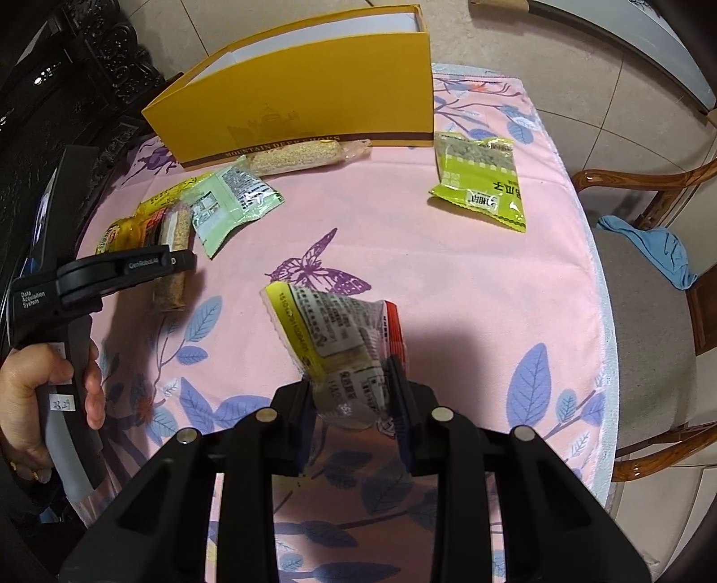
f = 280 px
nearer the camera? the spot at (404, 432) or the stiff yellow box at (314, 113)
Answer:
the spot at (404, 432)
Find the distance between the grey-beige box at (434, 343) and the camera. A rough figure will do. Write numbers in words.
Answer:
no grey-beige box visible
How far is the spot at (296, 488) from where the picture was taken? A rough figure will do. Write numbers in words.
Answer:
thirteen centimetres
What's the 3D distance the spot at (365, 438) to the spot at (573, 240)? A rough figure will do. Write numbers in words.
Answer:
twenty-one centimetres
